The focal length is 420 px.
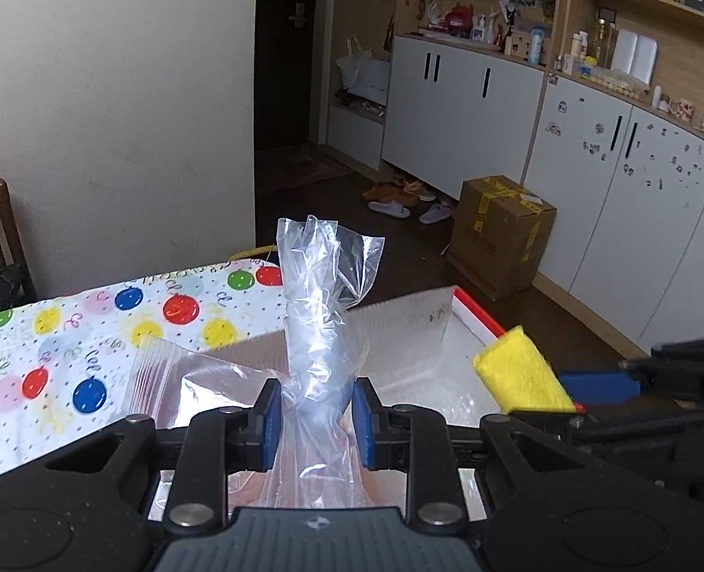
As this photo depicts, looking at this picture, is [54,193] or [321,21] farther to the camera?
[321,21]

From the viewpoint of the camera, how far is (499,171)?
6.129 ft

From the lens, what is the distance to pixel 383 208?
7.614ft

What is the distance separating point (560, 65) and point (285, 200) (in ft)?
5.269

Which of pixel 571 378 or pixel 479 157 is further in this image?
pixel 479 157

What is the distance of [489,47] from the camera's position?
72.70 inches

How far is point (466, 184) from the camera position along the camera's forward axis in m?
1.716

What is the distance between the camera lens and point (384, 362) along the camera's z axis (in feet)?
1.264

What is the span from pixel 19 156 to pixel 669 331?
7.393 ft

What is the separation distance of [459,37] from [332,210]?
1218 millimetres

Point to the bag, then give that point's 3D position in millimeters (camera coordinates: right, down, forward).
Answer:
[321, 330], at (-11, 16, 155)

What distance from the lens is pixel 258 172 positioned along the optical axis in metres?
2.569

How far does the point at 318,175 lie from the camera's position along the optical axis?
2646 mm

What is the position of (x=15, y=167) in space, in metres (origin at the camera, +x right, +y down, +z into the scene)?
(-0.847, -0.308, 0.801)

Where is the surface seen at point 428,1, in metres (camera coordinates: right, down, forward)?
(0.483, -1.658, 2.070)

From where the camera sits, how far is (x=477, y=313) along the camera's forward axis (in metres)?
0.355

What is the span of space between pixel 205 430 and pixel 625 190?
1.750m

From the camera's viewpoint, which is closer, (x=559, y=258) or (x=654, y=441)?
(x=654, y=441)
